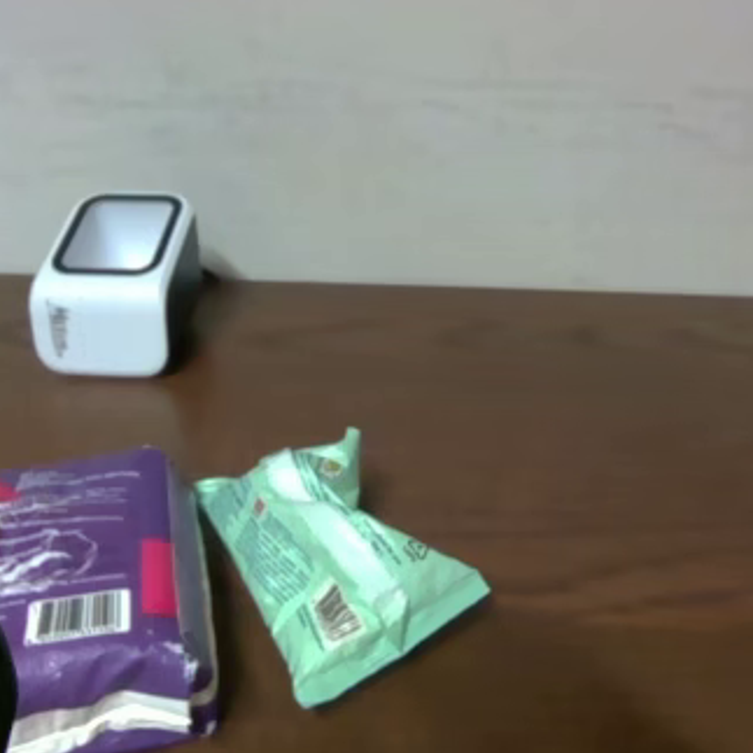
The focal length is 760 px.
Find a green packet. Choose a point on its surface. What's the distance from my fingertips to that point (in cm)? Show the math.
Where the fingertips would meet: pixel (376, 678), depth ≈ 9.5 cm
Green packet: pixel (355, 590), depth ≈ 28.5 cm
Ahead = object depth - fingertip depth = 28.5 - 9.5 = 19.0 cm
Right of the fingertips ≈ -0.8 cm
Down from the fingertips ≈ 3.7 cm
Straight-line distance = √(ahead² + right² + down²) = √(19.0² + (-0.8)² + 3.7²) = 19.4 cm
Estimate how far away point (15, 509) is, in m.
0.284
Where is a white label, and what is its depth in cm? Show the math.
Position in the image: (92, 614)
Edge pixels: (28, 624), (130, 609)
Size in the image = √((130 - 28)² + (624 - 609)²) = 103 px
Physical size ≈ 3.2 cm
Distance = focal length × physical size / size in the image = 760 × 3.2 / 103 = 23.6 cm
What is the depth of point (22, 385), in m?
0.480
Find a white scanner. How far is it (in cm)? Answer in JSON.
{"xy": [117, 283], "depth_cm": 46.1}
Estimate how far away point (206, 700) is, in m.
0.251
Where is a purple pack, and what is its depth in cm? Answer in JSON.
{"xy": [54, 546], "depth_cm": 26.7}
